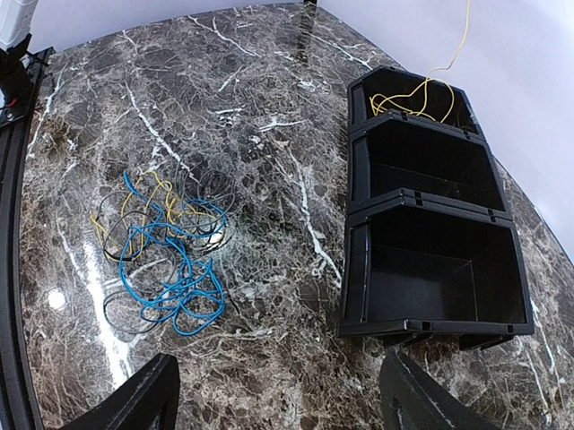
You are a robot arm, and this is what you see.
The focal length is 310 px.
[request] How far does the camera sit from the black three-compartment bin located at (435, 264)? Round it.
[reply] 31 centimeters
[request] sideways offset the black three-compartment bin located at (435, 264) vs gripper
Round it.
[reply] right: 17 centimeters
